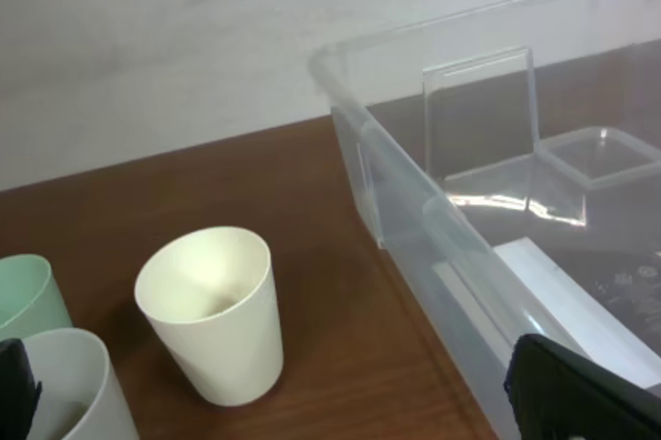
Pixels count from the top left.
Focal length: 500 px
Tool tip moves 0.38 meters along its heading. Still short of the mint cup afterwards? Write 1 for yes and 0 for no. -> 0
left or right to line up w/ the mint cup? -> left
